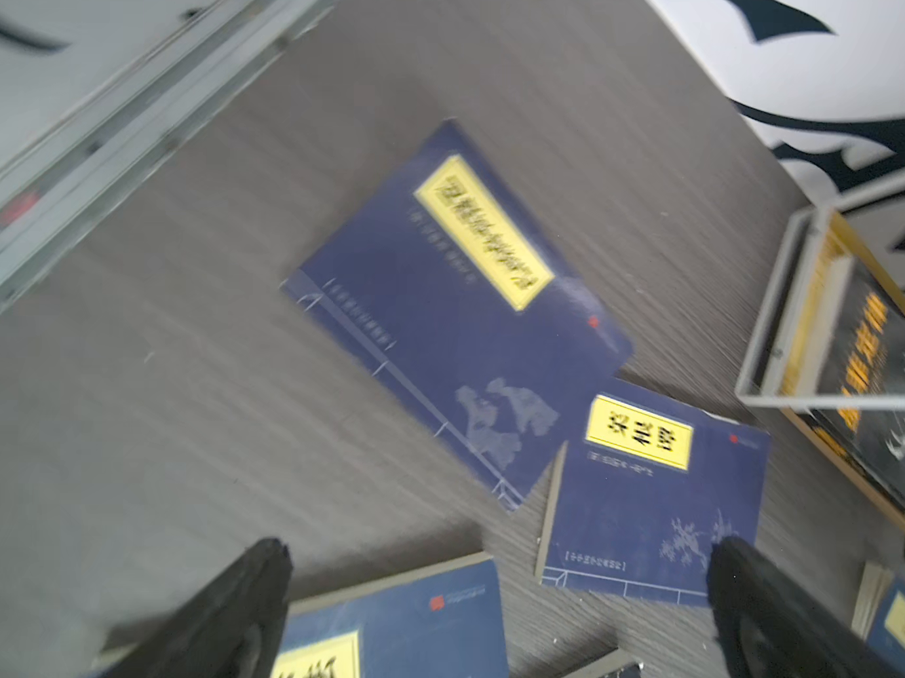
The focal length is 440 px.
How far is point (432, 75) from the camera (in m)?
0.298
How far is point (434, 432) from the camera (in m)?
0.257
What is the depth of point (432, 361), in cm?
26.0
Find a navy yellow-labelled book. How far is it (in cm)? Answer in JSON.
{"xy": [394, 646], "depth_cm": 22.1}
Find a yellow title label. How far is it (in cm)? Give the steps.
Location: (455, 198)
Opposite edges: (434, 172), (538, 292)
Span in the image = sqrt((538 - 434)^2 + (292 - 172)^2) = 159 px
Real span ≈ 9.2 cm
Depth = focal length * real span / span in the image = 440 * 9.2 / 159 = 25.5 cm
